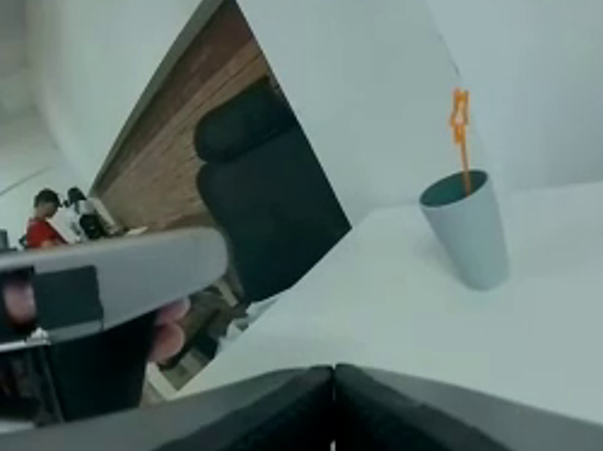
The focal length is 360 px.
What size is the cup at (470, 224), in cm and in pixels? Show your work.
Real size ≈ 13.1 cm
Edge pixels: (447, 177), (500, 282)
Size in the image = √((500 − 447)² + (282 − 177)²) = 118 px
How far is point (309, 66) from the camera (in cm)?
70.5
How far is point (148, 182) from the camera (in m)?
2.56
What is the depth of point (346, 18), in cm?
58.9
